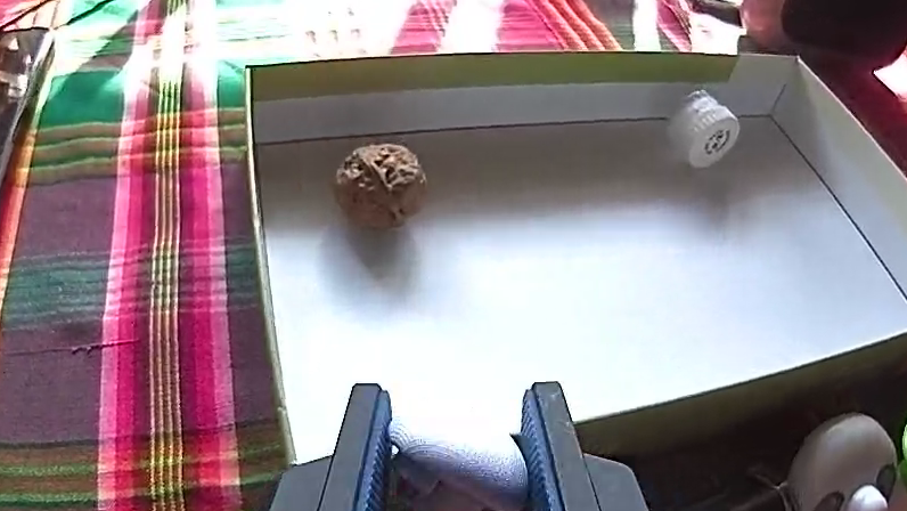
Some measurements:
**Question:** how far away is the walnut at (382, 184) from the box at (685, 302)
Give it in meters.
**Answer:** About 0.107 m

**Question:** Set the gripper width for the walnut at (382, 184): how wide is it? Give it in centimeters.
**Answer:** About 2.9 cm

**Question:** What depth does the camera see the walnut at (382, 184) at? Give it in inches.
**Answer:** About 8.4 in

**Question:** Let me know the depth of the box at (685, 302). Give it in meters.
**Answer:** About 0.226 m

